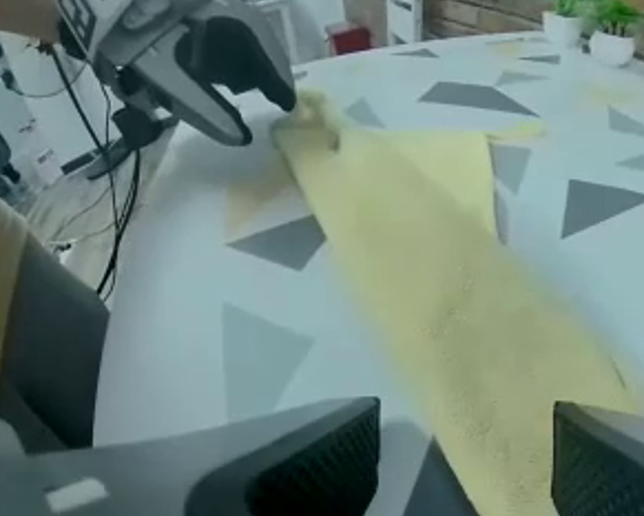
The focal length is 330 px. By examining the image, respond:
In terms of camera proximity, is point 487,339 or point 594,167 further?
point 594,167

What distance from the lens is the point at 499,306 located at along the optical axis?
0.385 feet

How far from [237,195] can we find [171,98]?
0.275ft

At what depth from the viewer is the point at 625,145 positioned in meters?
0.168

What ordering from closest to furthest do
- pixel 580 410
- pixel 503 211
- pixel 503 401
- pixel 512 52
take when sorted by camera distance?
pixel 580 410 < pixel 503 401 < pixel 503 211 < pixel 512 52

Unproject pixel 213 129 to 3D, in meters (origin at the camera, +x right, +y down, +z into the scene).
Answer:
(-0.081, -0.088, 0.242)

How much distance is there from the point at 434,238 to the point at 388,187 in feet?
0.171

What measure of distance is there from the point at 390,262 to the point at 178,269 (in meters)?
0.129

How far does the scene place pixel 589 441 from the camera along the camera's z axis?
0.063m

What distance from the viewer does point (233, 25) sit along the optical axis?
24.3 cm

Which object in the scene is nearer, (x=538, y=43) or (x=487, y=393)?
(x=487, y=393)

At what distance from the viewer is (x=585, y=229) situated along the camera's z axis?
13.3 centimetres

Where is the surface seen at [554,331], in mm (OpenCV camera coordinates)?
(86, 30, 104)

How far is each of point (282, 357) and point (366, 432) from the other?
0.050m

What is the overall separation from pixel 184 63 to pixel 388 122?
165mm

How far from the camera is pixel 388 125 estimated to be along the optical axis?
0.264 meters

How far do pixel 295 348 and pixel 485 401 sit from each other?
80 mm

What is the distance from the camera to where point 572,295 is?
0.373 ft

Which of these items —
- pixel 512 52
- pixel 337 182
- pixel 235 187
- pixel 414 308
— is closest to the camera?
pixel 414 308

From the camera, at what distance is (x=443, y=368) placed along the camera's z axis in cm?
12.4

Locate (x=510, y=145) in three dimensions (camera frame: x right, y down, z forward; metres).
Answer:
(0.129, -0.083, 0.202)

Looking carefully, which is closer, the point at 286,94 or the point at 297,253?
the point at 297,253

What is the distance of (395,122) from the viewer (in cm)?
26.5
